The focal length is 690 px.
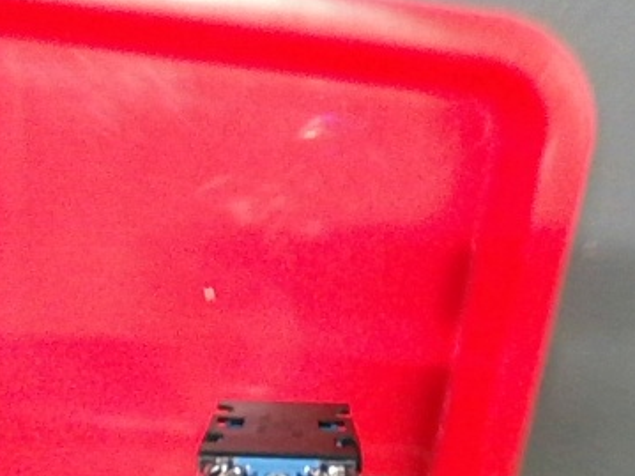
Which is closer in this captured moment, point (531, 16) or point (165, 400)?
point (531, 16)

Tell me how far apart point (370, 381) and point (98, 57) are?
15.5cm

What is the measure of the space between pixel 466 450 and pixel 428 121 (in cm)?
12.4

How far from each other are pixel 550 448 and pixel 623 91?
140 millimetres

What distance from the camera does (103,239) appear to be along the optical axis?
0.841ft

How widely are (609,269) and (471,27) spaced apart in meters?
0.11

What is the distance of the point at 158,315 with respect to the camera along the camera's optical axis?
0.26 metres

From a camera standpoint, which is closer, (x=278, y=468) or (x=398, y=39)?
(x=278, y=468)

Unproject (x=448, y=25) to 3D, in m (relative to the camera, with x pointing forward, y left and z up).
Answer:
(0.217, -0.041, 0.066)

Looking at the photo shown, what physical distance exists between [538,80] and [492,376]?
10.3cm

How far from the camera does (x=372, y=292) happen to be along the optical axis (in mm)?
258

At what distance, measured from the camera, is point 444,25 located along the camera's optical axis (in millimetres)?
218

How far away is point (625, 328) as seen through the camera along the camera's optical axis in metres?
0.26

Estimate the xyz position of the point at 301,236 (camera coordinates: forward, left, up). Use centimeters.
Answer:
(25.4, 0.6, 0.0)

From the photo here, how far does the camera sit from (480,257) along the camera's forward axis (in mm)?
252

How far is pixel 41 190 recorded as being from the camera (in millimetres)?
253

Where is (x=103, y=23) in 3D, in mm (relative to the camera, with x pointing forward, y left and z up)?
(232, 71, 71)

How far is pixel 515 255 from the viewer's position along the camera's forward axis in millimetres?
234

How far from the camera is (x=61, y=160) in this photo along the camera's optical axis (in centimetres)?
25.0

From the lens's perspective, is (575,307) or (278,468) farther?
(575,307)

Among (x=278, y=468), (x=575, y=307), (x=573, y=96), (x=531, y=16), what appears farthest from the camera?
(x=575, y=307)

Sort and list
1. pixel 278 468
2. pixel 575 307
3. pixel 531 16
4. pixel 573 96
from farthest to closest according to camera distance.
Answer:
pixel 575 307 > pixel 531 16 > pixel 573 96 > pixel 278 468

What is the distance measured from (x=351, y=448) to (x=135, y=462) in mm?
161
